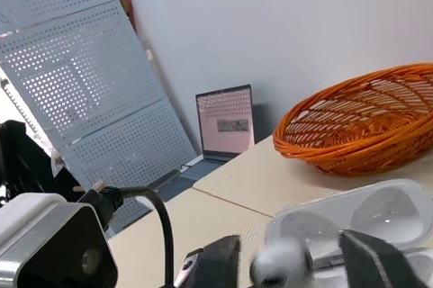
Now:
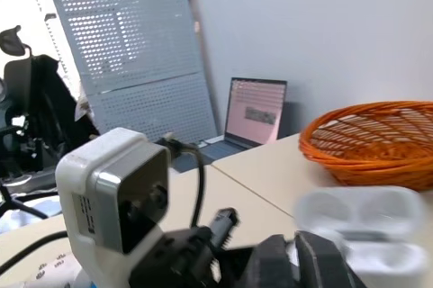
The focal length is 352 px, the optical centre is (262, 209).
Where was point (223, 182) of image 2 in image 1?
[208, 203]
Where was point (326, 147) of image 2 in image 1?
[303, 140]
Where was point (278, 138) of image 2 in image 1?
[255, 142]
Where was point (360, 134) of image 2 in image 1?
[335, 118]
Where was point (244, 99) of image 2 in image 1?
[213, 113]
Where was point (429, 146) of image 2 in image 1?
[409, 112]
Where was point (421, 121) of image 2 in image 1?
[394, 89]
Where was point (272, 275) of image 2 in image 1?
on the gripper
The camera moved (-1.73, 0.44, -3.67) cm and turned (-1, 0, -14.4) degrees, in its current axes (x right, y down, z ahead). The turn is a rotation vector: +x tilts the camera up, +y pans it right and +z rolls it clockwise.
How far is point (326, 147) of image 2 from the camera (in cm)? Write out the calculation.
Match in image 1: (303, 140)
Lens distortion: small
Without the rotation = (303, 140) rotated by (1, 0, 14.4) degrees = (320, 146)
Shift in x = 320 - 326 = -6 px, too small to triangulate
Depth ≈ 68.0 cm
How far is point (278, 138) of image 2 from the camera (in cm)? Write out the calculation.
Match in image 1: (255, 142)
Lens distortion: small
Without the rotation = (255, 142) rotated by (1, 0, 14.4) degrees = (273, 136)
Shift in x = 273 - 278 = -5 px, too small to triangulate
Depth ≈ 114.8 cm
